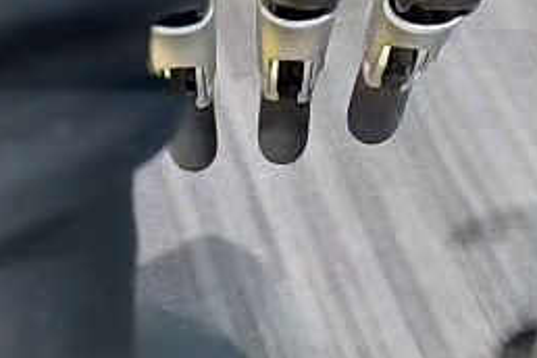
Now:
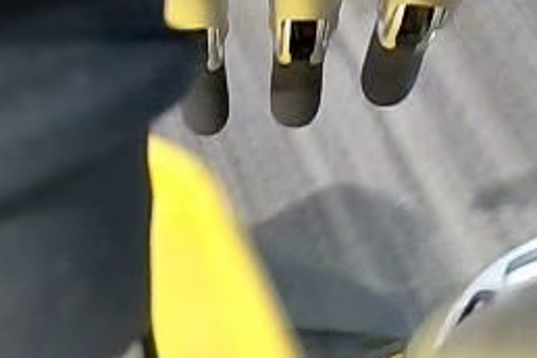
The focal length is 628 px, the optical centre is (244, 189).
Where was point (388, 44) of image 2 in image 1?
on the gripper
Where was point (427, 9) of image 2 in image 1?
on the gripper
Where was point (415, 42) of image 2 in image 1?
on the gripper
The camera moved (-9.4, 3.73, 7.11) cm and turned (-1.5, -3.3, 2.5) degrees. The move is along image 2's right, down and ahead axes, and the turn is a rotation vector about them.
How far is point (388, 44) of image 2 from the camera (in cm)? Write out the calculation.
In image 1: it moves with the camera, so can't triangulate
Depth ≈ 13.1 cm
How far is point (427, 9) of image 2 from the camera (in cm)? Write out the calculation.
In image 1: it moves with the camera, so can't triangulate
Depth ≈ 11.5 cm
